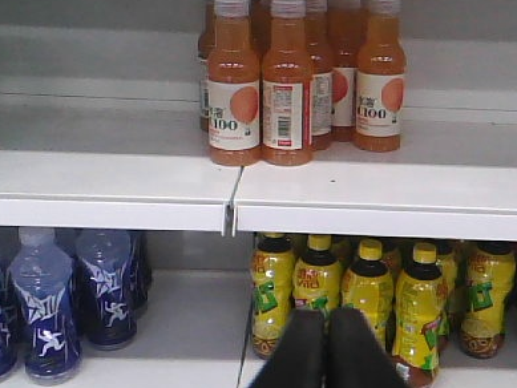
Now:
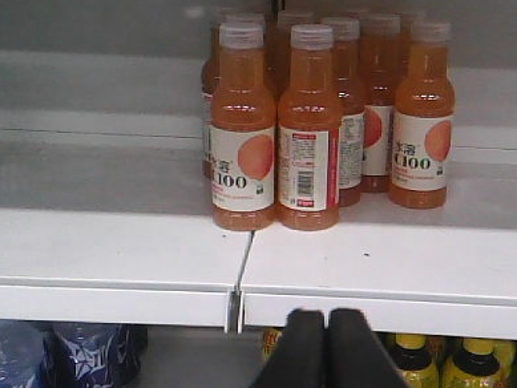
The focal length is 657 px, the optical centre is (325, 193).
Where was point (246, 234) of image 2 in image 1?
[237, 168]
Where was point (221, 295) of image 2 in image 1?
[218, 207]
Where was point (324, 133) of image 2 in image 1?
[299, 85]
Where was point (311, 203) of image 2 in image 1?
[289, 143]
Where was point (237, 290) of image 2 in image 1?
[231, 204]
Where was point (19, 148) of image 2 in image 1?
[42, 109]
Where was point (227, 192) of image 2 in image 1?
[222, 133]
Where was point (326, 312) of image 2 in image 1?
[300, 220]
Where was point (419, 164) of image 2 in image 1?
[377, 114]
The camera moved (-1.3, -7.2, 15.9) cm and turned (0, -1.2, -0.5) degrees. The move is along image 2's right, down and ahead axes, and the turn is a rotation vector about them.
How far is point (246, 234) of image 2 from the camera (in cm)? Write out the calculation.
Match in image 1: (237, 168)
Lens distortion: small
Without the rotation = (237, 168) rotated by (0, 1.2, 0.5) degrees = (251, 167)
Disparity in y = 167 - 234 = -67 px
Pixels from centre = 167 - 193 = -26 px
Depth = (focal length * move down - pixels from centre * move ahead) / disparity = (657 * (-7.2) - (-26) * 15.9) / (-67) = (-4730.4 - (-413.4)) / (-67) = -4317 / (-67) = 64.4 cm
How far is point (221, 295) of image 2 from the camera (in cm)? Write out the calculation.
Match in image 1: (218, 207)
Lens distortion: small
Without the rotation = (218, 207) rotated by (0, 1.2, 0.5) degrees = (232, 206)
Disparity in y = 206 - 295 = -89 px
Pixels from centre = 206 - 193 = 13 px
Depth = (focal length * move down - pixels from centre * move ahead) / disparity = (657 * (-7.2) - 13 * 15.9) / (-89) = (-4730.4 - 206.7) / (-89) = -4937.1 / (-89) = 55.5 cm
